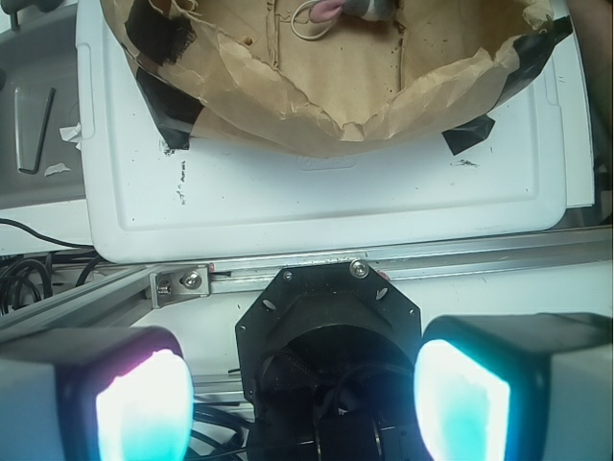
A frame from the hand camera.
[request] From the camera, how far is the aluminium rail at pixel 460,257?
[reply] 10.5 inches
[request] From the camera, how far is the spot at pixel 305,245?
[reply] 10.6 inches
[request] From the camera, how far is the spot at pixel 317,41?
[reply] 10.2 inches
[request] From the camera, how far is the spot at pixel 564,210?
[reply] 10.3 inches
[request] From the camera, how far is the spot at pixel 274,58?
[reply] 10.1 inches
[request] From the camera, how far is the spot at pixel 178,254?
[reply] 10.7 inches
